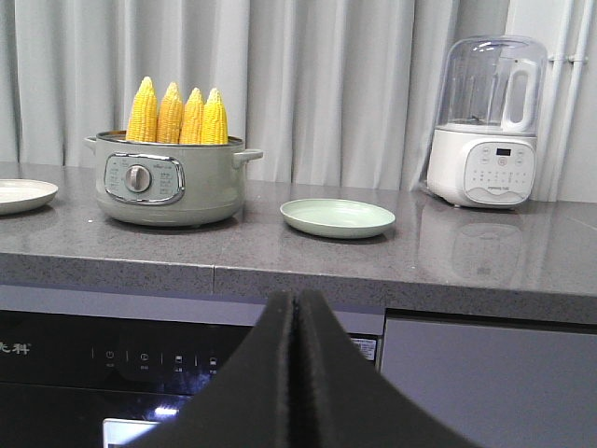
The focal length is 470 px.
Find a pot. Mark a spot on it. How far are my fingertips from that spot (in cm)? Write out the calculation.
Where the fingertips would meet: pixel (299, 326), depth ≈ 12.0 cm
Pot: pixel (150, 184), depth ≈ 67.6 cm
Ahead = object depth − fingertip depth = 67.6 − 12.0 = 55.6 cm
Right of the fingertips ≈ -21.3 cm
Down from the fingertips ≈ -6.7 cm
Total distance = √(ahead² + right² + down²) = √(55.6² + (-21.3)² + (-6.7)²) = 59.9 cm
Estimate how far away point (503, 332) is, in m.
0.61
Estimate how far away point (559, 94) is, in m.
1.14
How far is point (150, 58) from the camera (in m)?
1.17
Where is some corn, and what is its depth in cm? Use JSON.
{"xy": [144, 112], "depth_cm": 80.3}
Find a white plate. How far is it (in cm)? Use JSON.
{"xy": [34, 196], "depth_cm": 82.3}
